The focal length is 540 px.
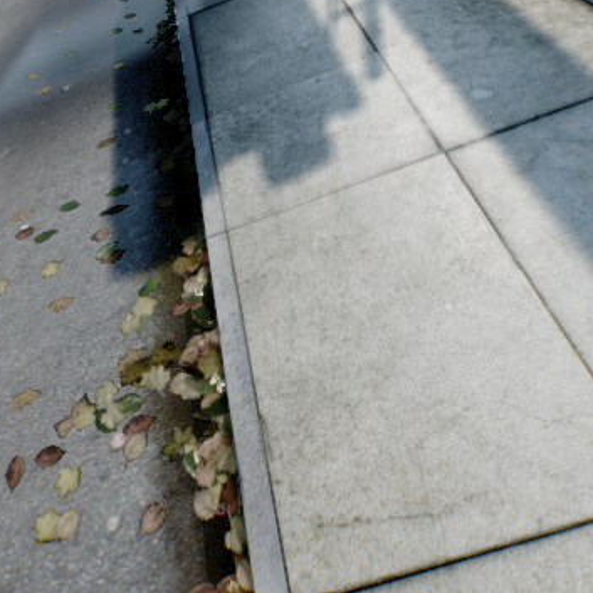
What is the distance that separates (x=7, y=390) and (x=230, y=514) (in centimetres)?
167

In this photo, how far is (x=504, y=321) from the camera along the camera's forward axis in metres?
2.42

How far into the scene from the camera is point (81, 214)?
3955 millimetres

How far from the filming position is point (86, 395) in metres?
3.05

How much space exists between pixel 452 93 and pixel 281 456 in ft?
7.76

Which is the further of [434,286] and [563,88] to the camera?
[563,88]

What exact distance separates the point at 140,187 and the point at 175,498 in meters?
2.27

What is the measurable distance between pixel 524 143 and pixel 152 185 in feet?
8.33

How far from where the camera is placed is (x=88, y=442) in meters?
2.91

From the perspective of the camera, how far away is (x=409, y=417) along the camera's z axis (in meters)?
2.33

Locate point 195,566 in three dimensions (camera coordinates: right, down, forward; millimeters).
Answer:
(-434, 1120, 2454)

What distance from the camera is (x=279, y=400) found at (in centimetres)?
252

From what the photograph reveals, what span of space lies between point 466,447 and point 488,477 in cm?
12

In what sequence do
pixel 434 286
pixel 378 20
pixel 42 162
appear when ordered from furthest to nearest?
pixel 42 162 → pixel 378 20 → pixel 434 286

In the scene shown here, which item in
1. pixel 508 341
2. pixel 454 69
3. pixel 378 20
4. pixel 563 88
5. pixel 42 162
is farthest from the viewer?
pixel 42 162

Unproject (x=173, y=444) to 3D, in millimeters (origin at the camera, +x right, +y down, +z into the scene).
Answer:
(-608, 704, 2750)

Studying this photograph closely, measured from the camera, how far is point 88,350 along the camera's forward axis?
10.6 feet

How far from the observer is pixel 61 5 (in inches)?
253

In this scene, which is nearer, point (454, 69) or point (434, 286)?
point (434, 286)

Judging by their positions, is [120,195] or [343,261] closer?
[343,261]

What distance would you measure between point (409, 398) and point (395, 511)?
0.43 metres

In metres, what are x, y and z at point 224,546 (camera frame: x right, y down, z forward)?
(-0.32, 1.04, 2.46)

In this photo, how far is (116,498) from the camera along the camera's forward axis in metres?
2.71
